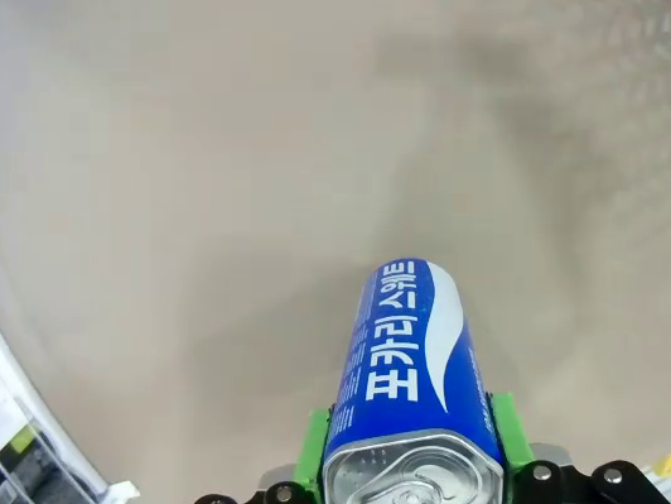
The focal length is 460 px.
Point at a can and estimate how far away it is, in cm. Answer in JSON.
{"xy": [413, 473], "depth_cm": 10.3}
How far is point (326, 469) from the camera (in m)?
0.106
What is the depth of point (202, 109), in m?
0.226
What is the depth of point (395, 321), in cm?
15.8
